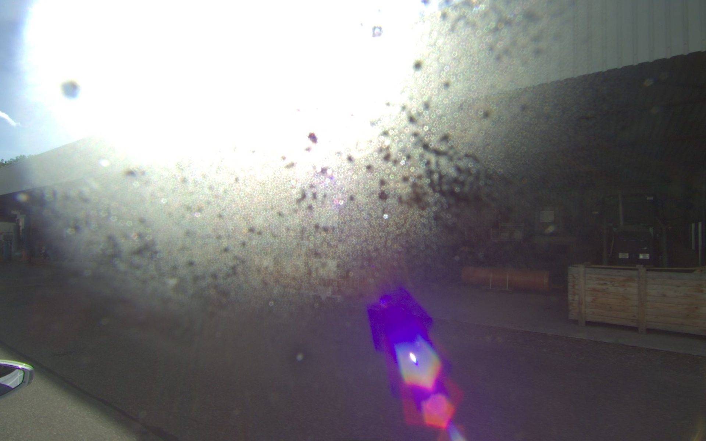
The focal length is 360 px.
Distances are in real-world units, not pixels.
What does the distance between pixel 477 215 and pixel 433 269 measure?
31.3ft

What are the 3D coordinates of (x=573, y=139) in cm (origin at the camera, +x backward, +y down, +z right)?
(-1228, -285, 750)

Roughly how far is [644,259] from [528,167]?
847 cm

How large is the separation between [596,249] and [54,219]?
3531 centimetres

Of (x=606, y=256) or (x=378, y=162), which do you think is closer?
(x=606, y=256)

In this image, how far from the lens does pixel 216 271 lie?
9.01 m

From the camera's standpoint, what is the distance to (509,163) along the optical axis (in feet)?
50.2

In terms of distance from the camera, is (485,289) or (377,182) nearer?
(485,289)

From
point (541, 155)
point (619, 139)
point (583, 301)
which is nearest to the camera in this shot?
point (583, 301)

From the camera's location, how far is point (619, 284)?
5.81 meters

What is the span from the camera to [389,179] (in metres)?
19.3

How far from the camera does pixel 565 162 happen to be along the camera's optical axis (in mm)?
14516

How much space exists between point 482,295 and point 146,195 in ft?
39.1

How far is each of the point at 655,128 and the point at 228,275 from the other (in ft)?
43.2

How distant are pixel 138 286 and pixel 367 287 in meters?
6.71

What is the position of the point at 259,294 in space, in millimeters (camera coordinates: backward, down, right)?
(-9076, 1621, -2356)

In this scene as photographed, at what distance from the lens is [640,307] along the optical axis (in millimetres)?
5648

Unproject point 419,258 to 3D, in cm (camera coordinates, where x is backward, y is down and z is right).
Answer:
(-1218, 102, 223)

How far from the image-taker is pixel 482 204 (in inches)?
802

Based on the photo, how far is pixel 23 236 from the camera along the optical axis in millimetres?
25141

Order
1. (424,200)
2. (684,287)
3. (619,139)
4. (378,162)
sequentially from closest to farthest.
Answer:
(684,287) → (619,139) → (378,162) → (424,200)

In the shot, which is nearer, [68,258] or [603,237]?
[603,237]

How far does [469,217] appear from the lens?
20.7 metres
